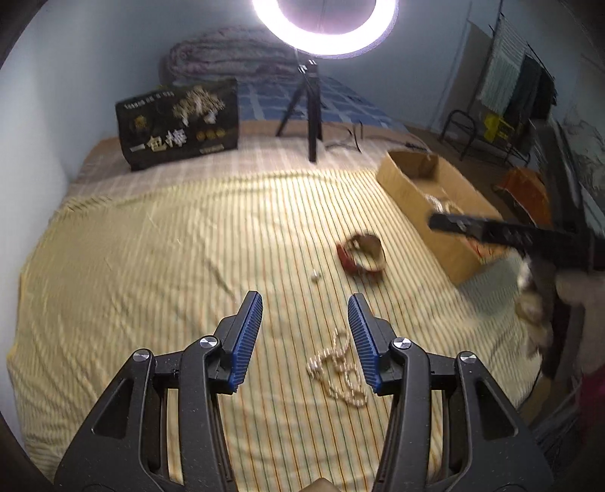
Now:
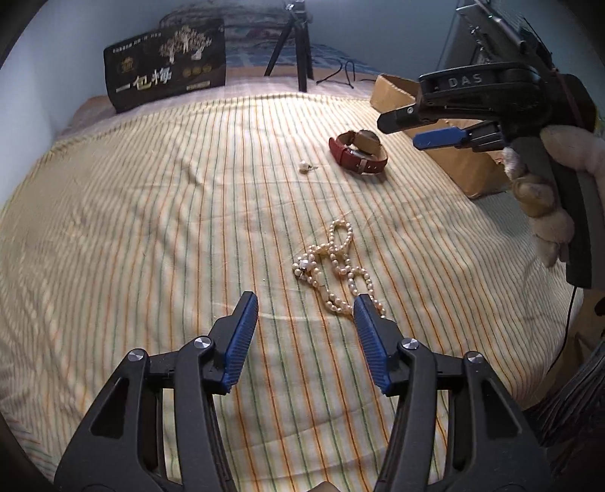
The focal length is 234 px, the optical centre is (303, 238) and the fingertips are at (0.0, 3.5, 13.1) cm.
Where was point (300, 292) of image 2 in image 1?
[311, 385]
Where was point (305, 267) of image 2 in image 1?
[315, 369]
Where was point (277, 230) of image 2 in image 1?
[294, 337]
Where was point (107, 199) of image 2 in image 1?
[144, 293]
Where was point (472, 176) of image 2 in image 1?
[459, 266]
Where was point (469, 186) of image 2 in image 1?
[455, 273]
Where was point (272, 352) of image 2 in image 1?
[293, 422]
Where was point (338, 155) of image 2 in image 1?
[344, 261]
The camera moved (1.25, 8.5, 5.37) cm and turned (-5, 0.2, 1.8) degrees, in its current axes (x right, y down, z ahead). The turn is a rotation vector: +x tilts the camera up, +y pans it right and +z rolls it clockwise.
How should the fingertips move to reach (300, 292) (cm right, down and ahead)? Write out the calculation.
Match in image 1: (311, 385)
Lens distortion: too large to triangulate
Depth ≈ 14.4 cm
Right of the camera = (x − centre x) × depth ÷ focal length = (300 − 303) × 14.4 ÷ 234 = -0.2 cm
Down from the camera = (y − centre y) × depth ÷ focal length = (292 − 238) × 14.4 ÷ 234 = 3.3 cm
Offset = (right, down, depth) − fingertips = (-0.2, 3.3, 14.4) − (0.0, 3.5, 13.1) = (-0.2, -0.2, 1.3) cm
Would closing now pinch that exact spot? maybe
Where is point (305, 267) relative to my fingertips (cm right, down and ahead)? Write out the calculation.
Match in image 1: (315, 369)
Lens distortion: too large to triangulate
Depth ≈ 14.9 cm
Right of the camera = (x − centre x) × depth ÷ focal length = (305 − 303) × 14.9 ÷ 234 = 0.1 cm
Down from the camera = (y − centre y) × depth ÷ focal length = (267 − 238) × 14.9 ÷ 234 = 1.8 cm
Offset = (right, down, depth) − fingertips = (0.1, 1.8, 14.9) − (0.0, 3.5, 13.1) = (0.1, -1.7, 1.8) cm
Would closing now pinch that exact spot? no
